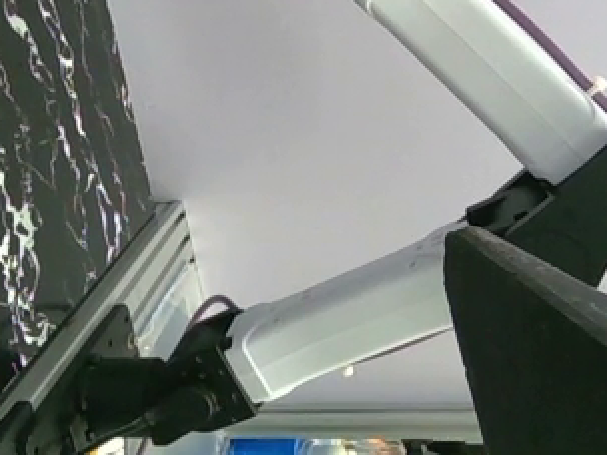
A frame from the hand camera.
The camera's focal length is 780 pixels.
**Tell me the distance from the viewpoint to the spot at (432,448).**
Close to 60.6 inches.

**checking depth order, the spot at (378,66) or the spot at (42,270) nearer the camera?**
The spot at (42,270) is the nearer one.

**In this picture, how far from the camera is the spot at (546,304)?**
Close to 4.3 inches.

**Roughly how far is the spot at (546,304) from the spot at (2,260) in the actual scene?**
Around 19.6 inches.

